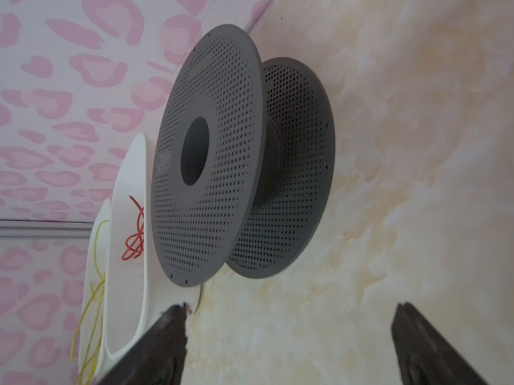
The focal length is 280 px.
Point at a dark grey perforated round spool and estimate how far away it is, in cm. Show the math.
Pixel: (280, 223)
Edge pixels: (269, 275), (307, 67)
Size in pixels = √((307 - 269)² + (275 - 67)²) = 211 px
True size ≈ 16.8 cm
Depth = focal length × true size / size in pixels = 280 × 16.8 / 211 = 22.3 cm
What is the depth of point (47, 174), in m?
0.550
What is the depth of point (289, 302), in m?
0.221
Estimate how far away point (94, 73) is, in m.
0.384
